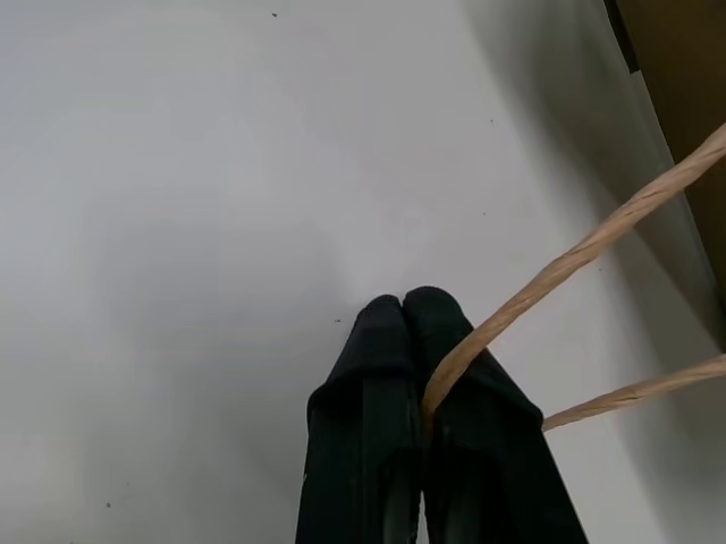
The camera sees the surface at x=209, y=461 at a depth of 0.093 m.
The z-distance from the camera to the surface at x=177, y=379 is 0.096 m.
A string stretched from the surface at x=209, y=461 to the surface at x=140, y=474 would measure 0.014 m.
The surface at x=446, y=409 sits 0.060 m from the camera.
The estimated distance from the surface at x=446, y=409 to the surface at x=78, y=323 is 0.078 m.
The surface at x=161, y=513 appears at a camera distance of 0.090 m.
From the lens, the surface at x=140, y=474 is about 0.091 m away.
